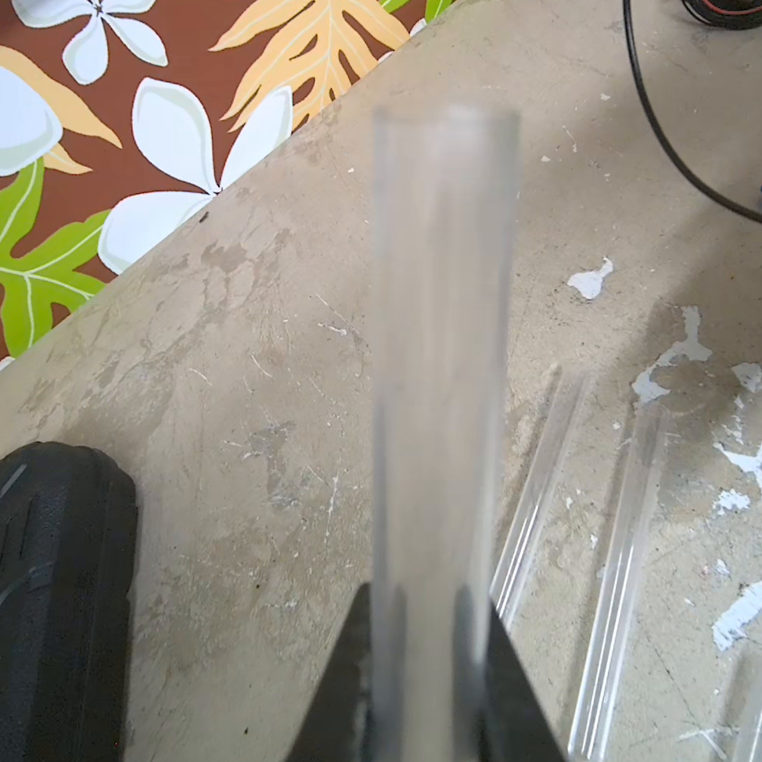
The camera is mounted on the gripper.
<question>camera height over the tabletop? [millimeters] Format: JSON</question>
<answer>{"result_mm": 280}</answer>
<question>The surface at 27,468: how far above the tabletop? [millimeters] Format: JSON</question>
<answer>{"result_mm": 67}</answer>
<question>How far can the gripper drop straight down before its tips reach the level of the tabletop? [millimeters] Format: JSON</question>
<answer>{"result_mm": 177}</answer>
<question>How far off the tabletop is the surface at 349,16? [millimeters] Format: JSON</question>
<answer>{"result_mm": 41}</answer>
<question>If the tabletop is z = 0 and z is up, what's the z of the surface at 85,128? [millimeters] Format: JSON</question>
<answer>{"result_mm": 98}</answer>
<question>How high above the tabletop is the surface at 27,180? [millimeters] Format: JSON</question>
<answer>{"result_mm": 94}</answer>
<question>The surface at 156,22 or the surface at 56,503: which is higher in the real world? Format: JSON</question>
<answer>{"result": "surface at 156,22"}</answer>
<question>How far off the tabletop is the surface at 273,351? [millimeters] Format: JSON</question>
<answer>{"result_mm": 0}</answer>
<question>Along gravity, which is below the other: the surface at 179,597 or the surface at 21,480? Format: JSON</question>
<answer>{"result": "surface at 179,597"}</answer>
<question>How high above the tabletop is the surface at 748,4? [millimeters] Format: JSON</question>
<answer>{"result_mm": 16}</answer>
